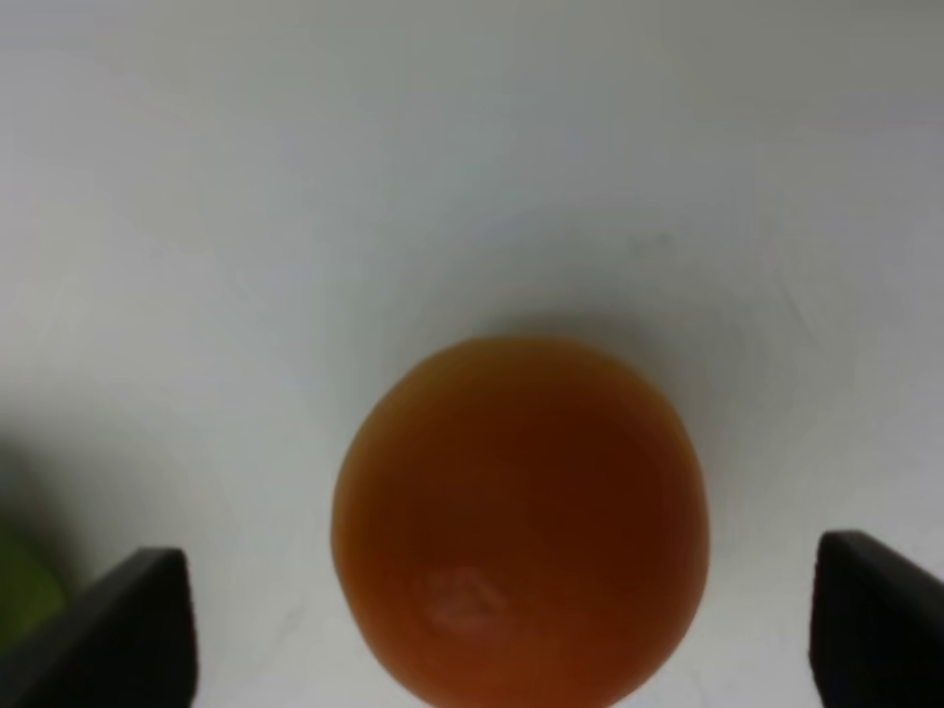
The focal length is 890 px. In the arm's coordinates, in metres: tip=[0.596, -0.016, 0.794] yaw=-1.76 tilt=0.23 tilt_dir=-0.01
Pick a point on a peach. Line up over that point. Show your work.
Peach: pixel (519, 516)
Where the gripper would land: (506, 532)
Offset right in the picture ≈ 0.003 m
Offset up in the picture ≈ 0.003 m
Picture right, in the arm's axes = (cos(yaw), sin(yaw)) = (cos(-1.76), sin(-1.76)) = (-0.188, -0.982)
Picture up, in the arm's axes = (-sin(yaw), cos(yaw)) = (0.982, -0.188)
Move = offset right × picture right + offset up × picture up = 0.003 × (-0.188, -0.982) + 0.003 × (0.982, -0.188) = (0.002, -0.004) m
Goal = tip + move = (0.596, -0.016) + (0.002, -0.004) = (0.598, -0.020) m
Length of the move = √(0.002² + (-0.004)²) = 0.004 m
Already lined up (within 0.02 m)? 0.004 < 0.02, so yes
